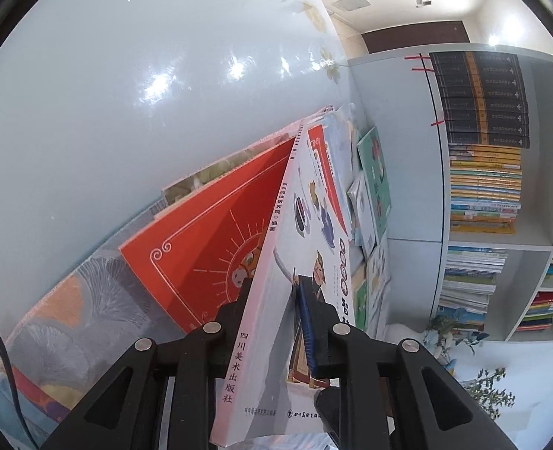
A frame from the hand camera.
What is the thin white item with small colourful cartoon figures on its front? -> A children's picture book
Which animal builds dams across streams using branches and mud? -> The beaver
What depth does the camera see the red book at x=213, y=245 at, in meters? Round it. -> That's 0.14 metres.
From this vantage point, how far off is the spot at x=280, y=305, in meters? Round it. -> Looks like 0.10 metres.
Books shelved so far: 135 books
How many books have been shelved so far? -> 135 books
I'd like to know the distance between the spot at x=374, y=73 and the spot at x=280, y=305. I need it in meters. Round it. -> Around 0.49 metres.
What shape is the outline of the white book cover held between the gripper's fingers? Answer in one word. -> Rectangle
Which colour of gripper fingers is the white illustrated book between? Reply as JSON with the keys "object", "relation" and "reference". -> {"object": "white illustrated book", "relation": "between", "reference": "black gripper fingers"}
